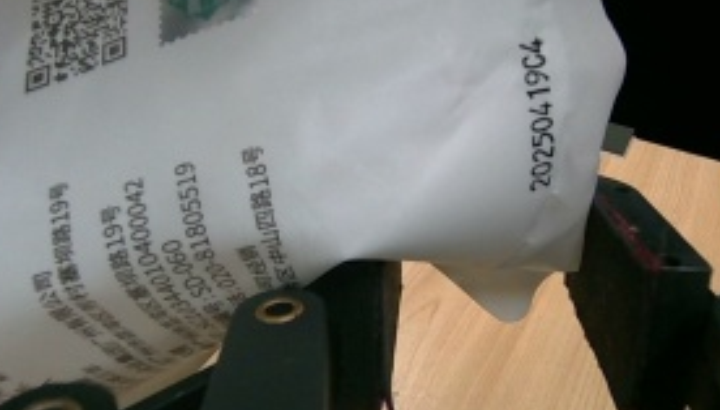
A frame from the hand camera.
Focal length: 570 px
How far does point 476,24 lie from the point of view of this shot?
I'd say 3.0 in.
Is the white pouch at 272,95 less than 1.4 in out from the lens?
no
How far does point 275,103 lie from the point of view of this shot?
Its depth is about 3.1 in.
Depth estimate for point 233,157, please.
Maybe 3.7 in.
